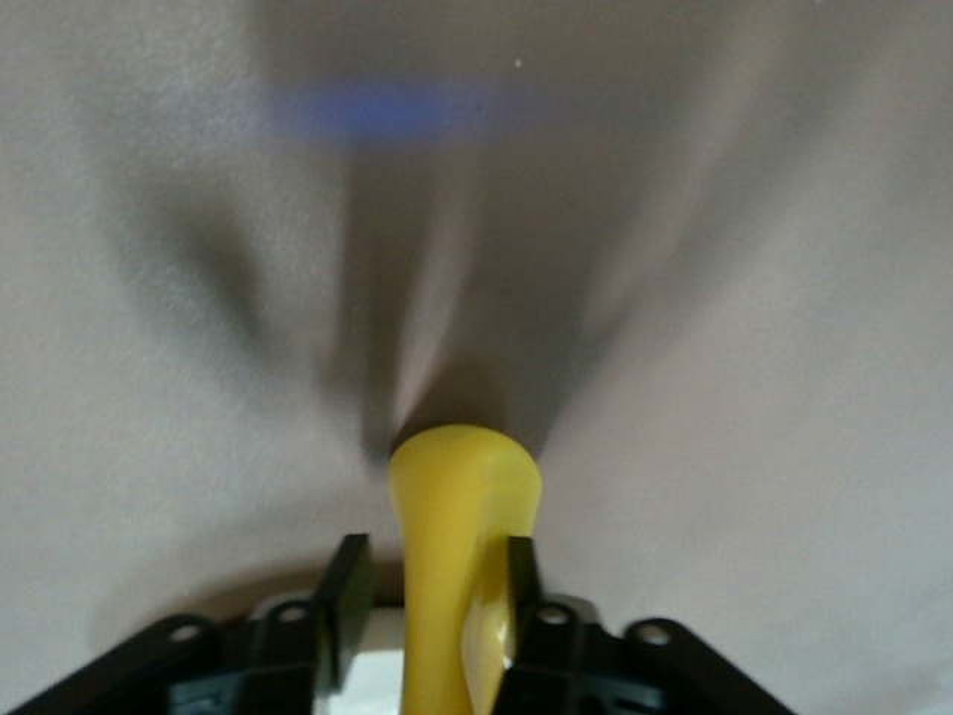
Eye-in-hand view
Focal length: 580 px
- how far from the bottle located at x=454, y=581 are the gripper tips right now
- 2 centimeters
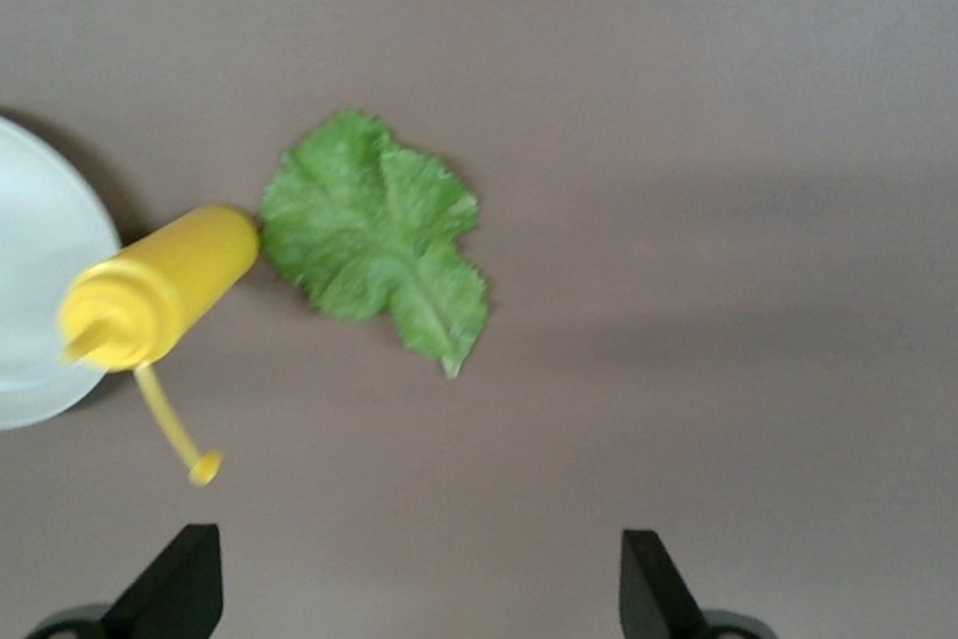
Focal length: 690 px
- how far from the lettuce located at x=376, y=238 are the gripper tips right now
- 26 centimeters
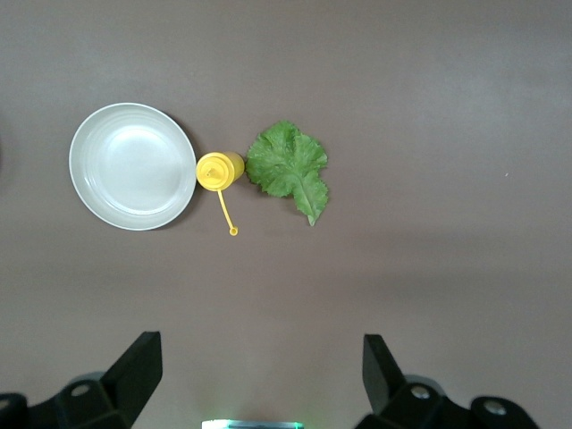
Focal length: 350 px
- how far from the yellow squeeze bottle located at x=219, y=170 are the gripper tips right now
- 28 centimeters
